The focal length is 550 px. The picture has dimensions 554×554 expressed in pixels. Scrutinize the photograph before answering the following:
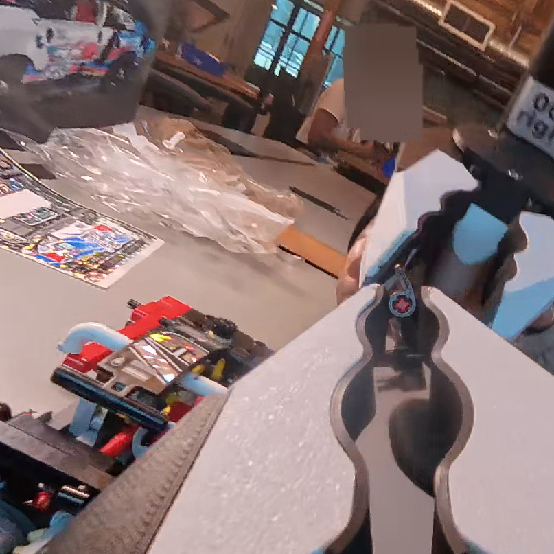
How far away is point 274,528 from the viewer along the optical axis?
0.071m

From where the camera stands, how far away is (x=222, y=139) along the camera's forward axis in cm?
129.6

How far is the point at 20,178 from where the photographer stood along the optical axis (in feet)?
1.876

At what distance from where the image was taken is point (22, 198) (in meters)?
0.540

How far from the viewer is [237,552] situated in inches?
2.70

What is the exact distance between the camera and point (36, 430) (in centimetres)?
19.6

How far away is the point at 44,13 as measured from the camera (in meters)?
0.612

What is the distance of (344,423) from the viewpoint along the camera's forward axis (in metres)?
0.093

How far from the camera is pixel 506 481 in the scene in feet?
0.232
